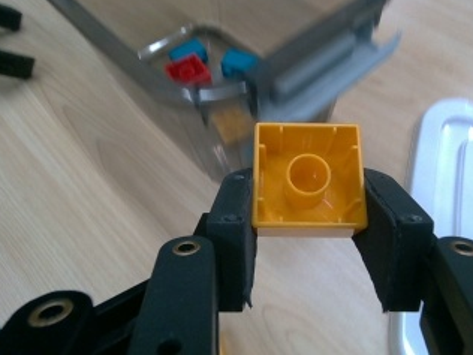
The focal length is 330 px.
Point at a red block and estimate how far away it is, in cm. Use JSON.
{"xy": [187, 71], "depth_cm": 29.3}
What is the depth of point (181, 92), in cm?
13.8
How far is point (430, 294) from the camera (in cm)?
7.1
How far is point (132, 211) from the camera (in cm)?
25.1
